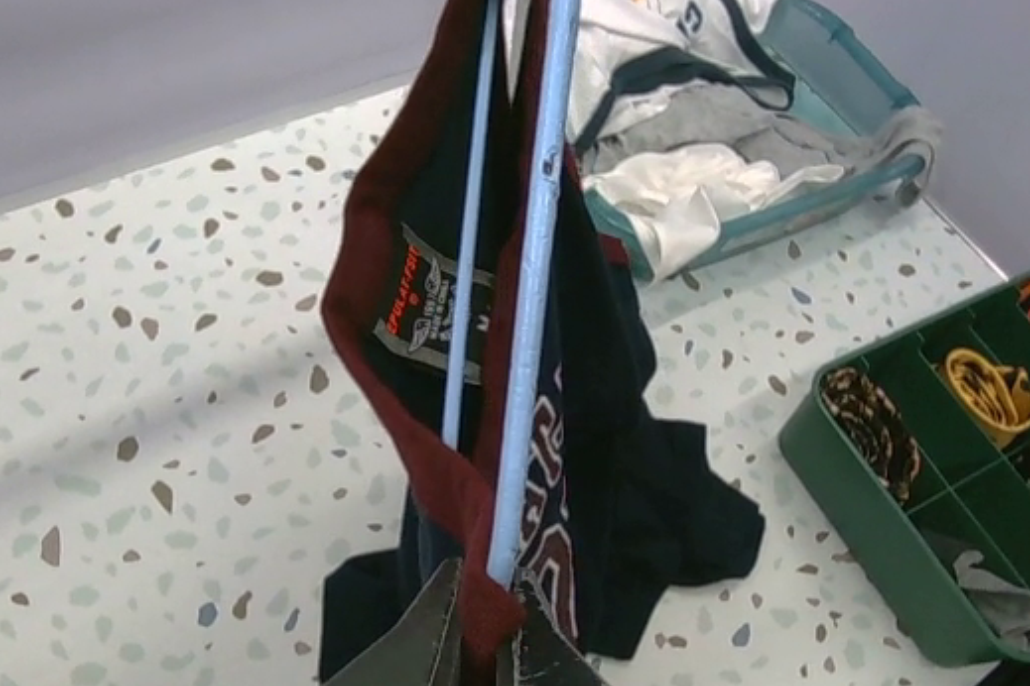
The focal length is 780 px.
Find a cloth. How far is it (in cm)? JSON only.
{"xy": [862, 409], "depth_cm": 57.6}
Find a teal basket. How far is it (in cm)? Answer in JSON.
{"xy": [848, 96], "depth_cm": 76.0}
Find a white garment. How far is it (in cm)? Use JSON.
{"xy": [675, 197], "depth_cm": 61.2}
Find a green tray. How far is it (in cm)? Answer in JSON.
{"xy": [971, 498], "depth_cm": 57.8}
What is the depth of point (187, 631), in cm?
49.2
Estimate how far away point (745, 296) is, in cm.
68.5
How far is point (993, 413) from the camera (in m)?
0.591
